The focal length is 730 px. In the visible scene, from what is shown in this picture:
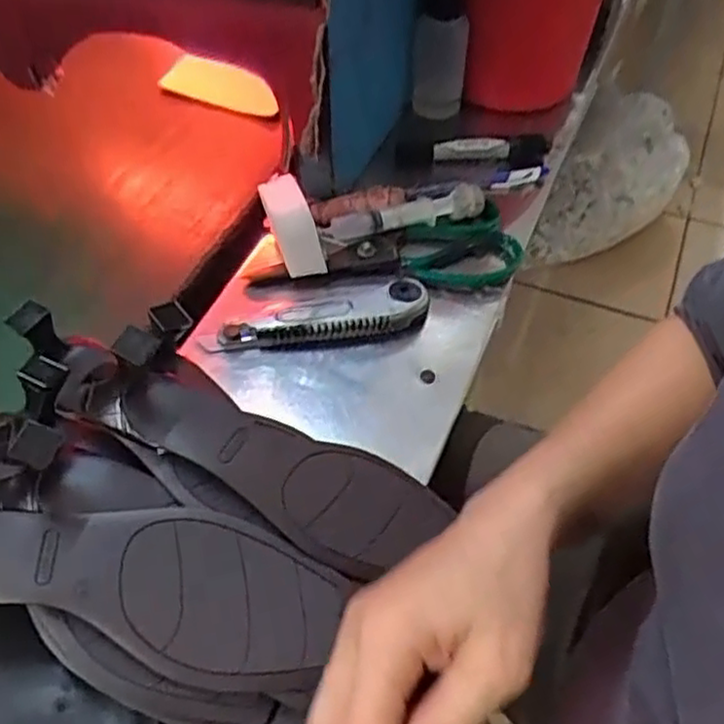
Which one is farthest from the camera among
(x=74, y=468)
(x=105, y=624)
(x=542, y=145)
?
(x=542, y=145)

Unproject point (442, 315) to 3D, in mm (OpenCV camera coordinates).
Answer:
(60, -34, 543)

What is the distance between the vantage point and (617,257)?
184.3cm

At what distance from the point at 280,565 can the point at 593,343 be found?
1621 millimetres

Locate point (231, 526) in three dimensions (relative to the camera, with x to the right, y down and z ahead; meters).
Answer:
(-0.067, 0.085, 0.377)

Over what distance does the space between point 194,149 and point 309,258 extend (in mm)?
301

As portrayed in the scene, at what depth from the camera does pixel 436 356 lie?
0.523 m

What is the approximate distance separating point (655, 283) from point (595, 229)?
26.2 cm

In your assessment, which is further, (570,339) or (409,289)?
(570,339)

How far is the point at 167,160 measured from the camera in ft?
2.519

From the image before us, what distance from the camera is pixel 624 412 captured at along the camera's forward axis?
0.373 metres

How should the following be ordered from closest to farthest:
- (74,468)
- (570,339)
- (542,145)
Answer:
(74,468) < (542,145) < (570,339)

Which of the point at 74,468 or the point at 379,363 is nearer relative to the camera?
the point at 74,468

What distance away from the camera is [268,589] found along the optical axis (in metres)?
0.373

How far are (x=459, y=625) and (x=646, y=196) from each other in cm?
159.3

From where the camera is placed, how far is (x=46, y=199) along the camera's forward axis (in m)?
0.803

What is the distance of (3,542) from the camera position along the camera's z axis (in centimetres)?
35.5

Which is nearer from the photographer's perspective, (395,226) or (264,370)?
(264,370)

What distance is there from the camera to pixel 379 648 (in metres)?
0.271

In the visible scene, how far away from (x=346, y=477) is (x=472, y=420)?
0.125 m

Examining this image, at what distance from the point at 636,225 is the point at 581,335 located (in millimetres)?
303

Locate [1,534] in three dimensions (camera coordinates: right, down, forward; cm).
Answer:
(-17.7, 8.5, 35.8)

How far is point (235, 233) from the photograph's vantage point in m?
0.607
